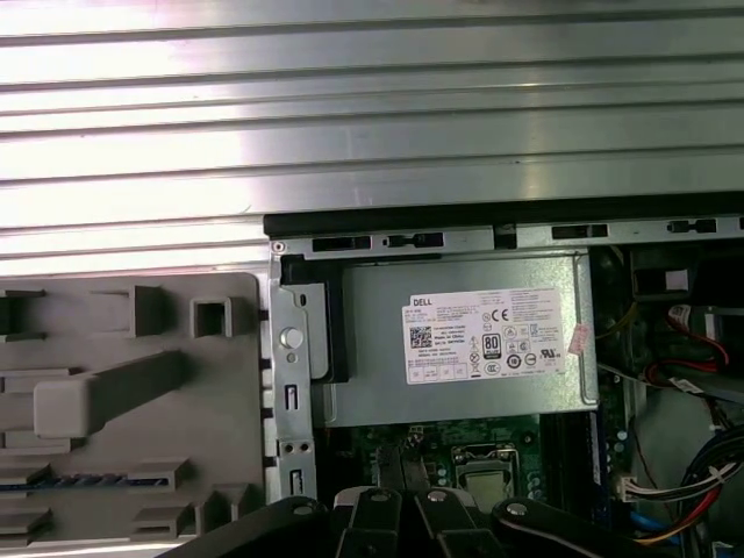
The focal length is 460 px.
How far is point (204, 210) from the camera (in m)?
0.378
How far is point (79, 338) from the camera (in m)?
0.366
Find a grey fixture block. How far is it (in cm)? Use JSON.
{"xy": [73, 407], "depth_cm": 22.8}
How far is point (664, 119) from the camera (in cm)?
39.0
